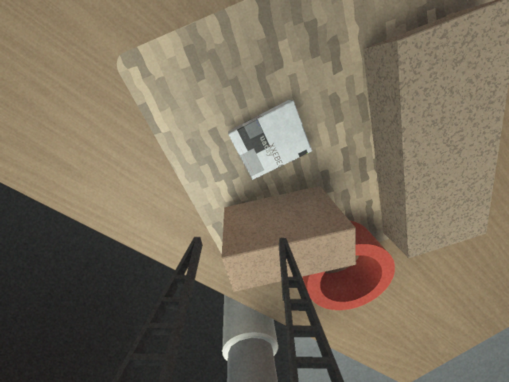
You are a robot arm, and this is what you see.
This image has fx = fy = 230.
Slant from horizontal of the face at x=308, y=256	0 deg
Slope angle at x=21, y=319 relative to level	90 deg
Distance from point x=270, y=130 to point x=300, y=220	89 millimeters
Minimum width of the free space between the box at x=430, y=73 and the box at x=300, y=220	67 millimeters
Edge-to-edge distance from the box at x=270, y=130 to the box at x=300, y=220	33 millimeters
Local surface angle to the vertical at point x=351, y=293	0 deg
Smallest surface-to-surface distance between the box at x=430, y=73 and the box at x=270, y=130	70 millimeters
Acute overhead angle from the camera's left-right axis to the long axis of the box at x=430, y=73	71 deg
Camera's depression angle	64 deg
